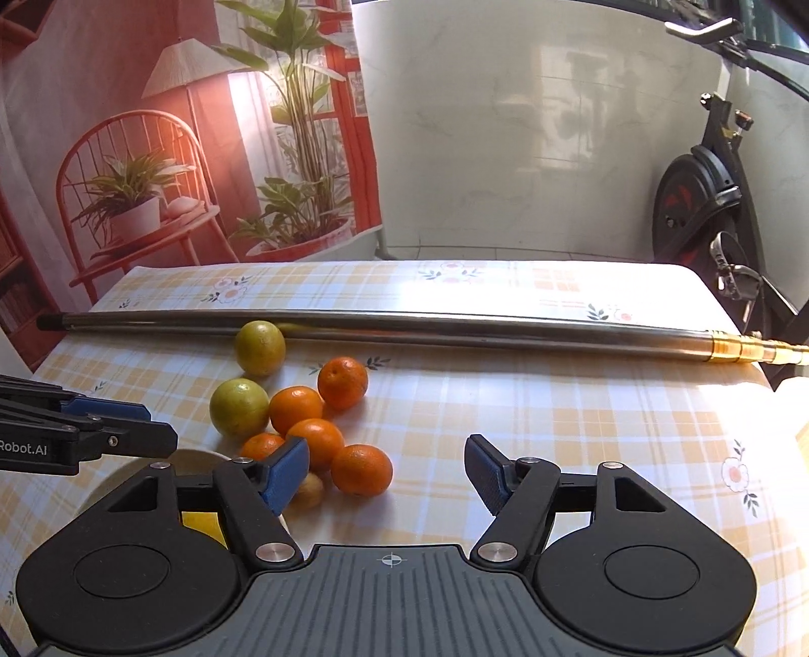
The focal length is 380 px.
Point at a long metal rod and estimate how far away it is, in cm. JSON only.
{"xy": [299, 325], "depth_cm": 34.1}
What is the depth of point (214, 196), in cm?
86.6
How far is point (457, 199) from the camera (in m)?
1.299
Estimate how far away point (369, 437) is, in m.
0.269
